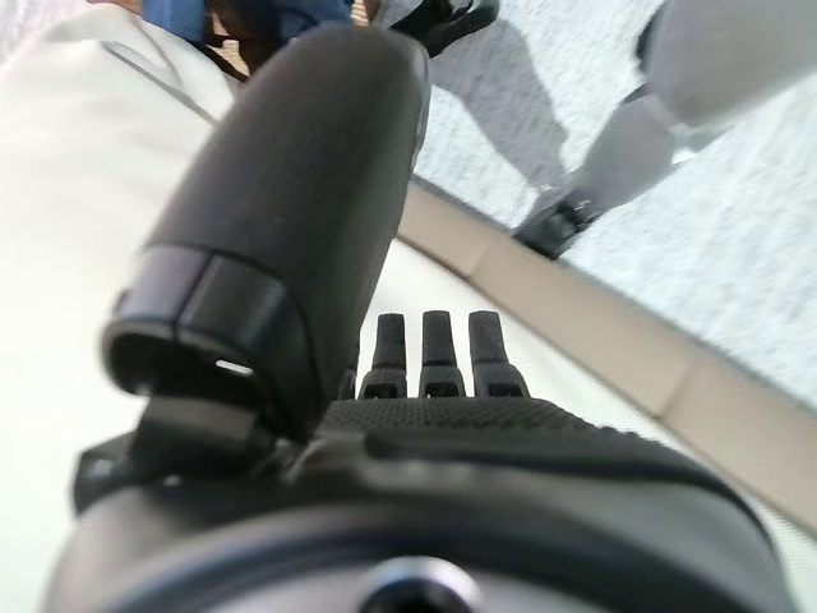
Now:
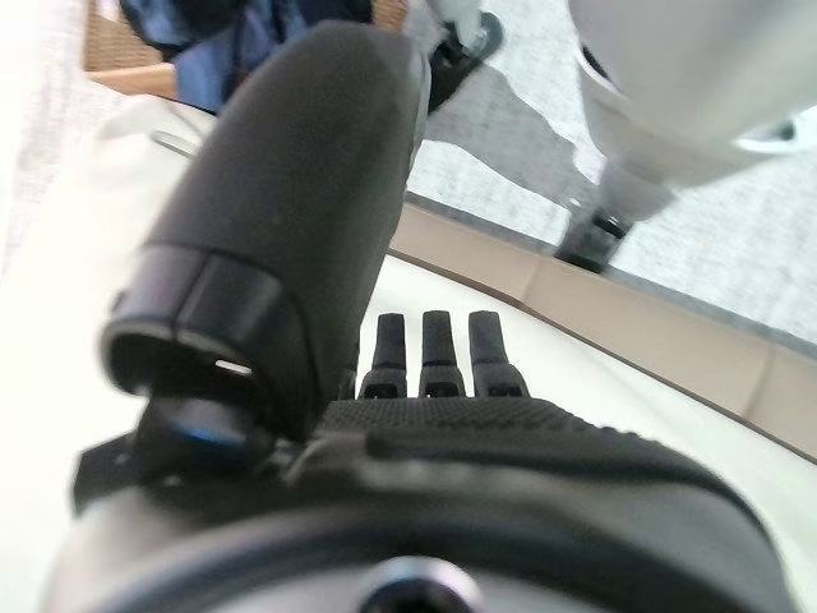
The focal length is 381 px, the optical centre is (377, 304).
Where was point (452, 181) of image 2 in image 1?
[428, 152]
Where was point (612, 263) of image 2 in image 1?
[568, 255]
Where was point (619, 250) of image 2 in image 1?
[577, 243]
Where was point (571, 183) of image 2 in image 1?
[546, 167]
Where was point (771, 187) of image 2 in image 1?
[733, 203]
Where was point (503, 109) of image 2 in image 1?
[492, 79]
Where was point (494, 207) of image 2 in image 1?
[465, 185]
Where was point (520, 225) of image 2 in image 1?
[487, 206]
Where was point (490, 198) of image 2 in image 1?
[463, 175]
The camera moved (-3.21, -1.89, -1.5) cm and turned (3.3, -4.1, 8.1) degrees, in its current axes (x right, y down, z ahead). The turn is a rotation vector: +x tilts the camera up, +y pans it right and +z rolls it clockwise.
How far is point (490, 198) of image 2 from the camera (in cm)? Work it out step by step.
In image 1: (463, 175)
Lens distortion: small
Without the rotation = (463, 175) rotated by (-3.3, 4.1, -8.1) degrees = (473, 184)
Parallax in x = 473 - 490 = -17 px
Pixels from centre = 473 - 377 = 96 px
Depth = (focal length * move right - pixels from centre * move ahead) / parallax = (381 * (-3.21) - 96 * (-1.5)) / (-17) = (-1223.01 - (-144)) / (-17) = -1079.01 / (-17) = 63.5 cm
